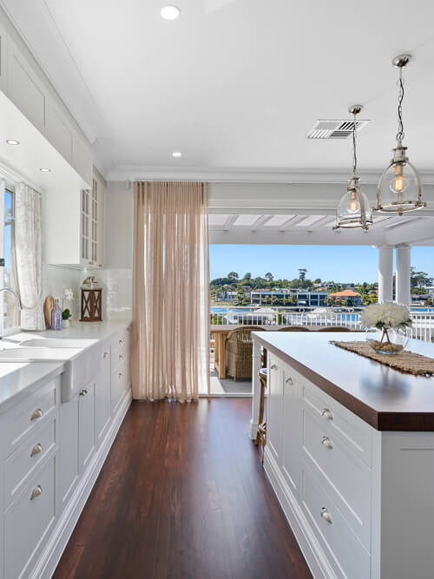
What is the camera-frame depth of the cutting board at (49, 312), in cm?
339.9
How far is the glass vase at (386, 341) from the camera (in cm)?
231.4
